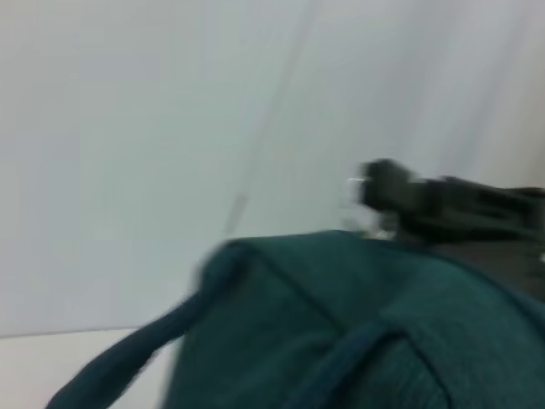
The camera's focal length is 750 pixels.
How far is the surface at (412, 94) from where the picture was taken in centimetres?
~99.5 centimeters

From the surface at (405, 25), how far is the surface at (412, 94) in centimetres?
~11.6 centimeters

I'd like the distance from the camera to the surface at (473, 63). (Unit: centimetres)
~114.0 centimeters

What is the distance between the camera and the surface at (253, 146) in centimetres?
~73.3 centimeters

